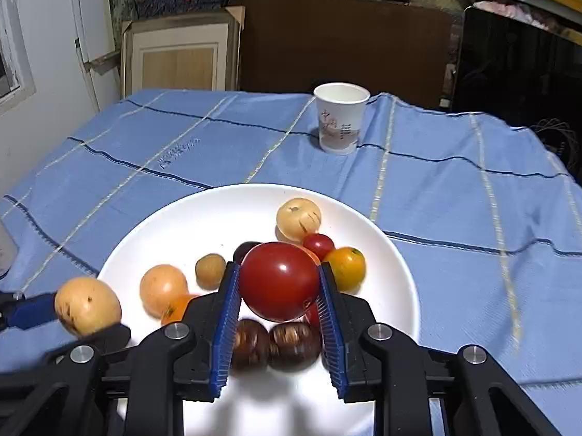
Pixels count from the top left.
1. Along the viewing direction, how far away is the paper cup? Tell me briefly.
Maybe 404 mm.
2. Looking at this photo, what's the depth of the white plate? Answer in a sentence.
The depth is 234 mm.
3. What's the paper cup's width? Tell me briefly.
About 61 mm, judging by the image.
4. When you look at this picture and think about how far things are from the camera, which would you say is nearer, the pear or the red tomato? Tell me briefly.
Looks like the red tomato.
